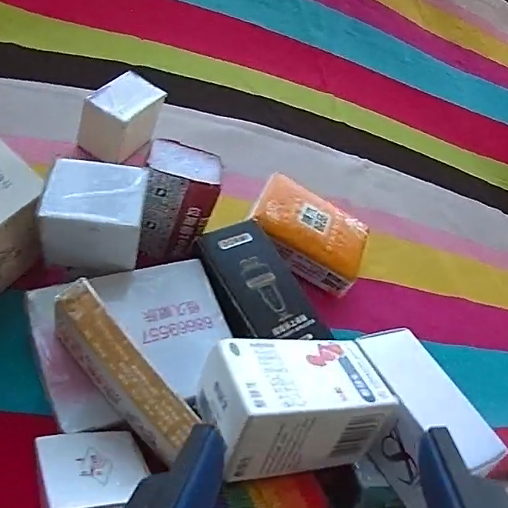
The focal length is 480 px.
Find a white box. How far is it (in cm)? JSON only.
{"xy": [287, 407], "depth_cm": 16.1}
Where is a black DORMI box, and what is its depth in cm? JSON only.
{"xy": [262, 299], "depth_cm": 22.5}
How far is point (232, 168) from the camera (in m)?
0.31
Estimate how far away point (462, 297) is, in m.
0.37
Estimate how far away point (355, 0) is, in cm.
45.3
